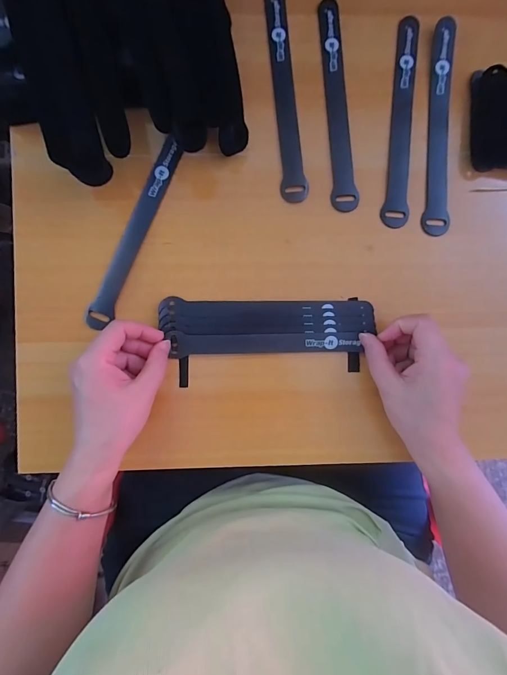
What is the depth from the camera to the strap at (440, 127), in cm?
33.1
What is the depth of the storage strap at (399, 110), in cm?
33.1
